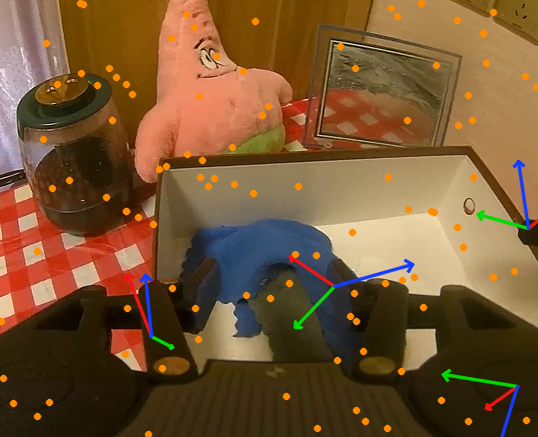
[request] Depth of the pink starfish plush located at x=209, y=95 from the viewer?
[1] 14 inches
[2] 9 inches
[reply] 1
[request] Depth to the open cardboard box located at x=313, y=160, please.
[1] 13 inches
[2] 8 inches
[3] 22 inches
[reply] 1
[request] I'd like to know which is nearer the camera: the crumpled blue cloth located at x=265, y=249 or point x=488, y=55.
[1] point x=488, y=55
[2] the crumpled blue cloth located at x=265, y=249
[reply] 2
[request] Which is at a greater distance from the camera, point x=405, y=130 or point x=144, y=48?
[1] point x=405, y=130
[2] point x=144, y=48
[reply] 1
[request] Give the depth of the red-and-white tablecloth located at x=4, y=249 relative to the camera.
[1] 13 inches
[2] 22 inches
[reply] 1
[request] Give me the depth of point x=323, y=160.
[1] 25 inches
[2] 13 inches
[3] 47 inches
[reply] 2
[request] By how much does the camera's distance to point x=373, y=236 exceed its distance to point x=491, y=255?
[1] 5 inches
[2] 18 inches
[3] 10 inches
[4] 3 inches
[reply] 4
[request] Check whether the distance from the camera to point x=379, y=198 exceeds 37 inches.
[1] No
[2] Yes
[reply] 1
